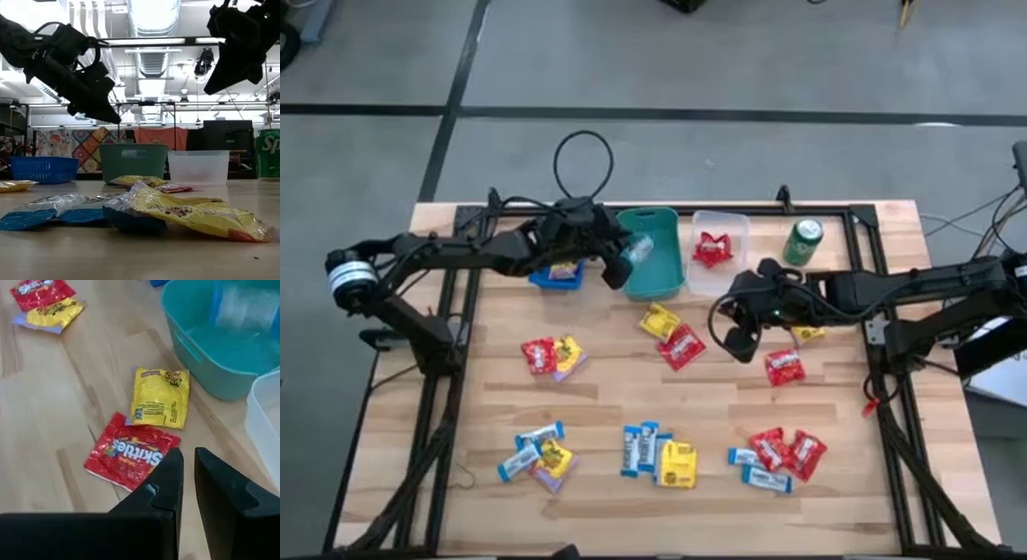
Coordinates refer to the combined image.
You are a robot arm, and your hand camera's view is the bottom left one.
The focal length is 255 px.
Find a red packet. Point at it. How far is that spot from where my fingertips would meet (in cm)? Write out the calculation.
Where the fingertips would meet: pixel (193, 461), depth ≈ 10.9 cm
Red packet: pixel (130, 453), depth ≈ 26.9 cm
Ahead = object depth - fingertip depth = 26.9 - 10.9 = 16.0 cm
Right of the fingertips ≈ -5.2 cm
Down from the fingertips ≈ 1.8 cm
Total distance = √(ahead² + right² + down²) = √(16.0² + (-5.2)² + 1.8²) = 16.9 cm
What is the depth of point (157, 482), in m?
0.073
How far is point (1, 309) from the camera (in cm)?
37.5
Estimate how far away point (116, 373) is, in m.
0.320
